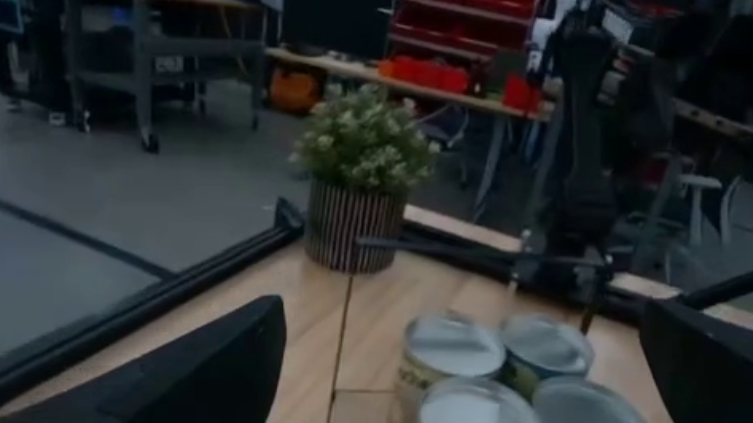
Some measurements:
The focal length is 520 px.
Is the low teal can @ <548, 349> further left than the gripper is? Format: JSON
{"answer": false}
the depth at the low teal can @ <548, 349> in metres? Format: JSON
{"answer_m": 0.355}
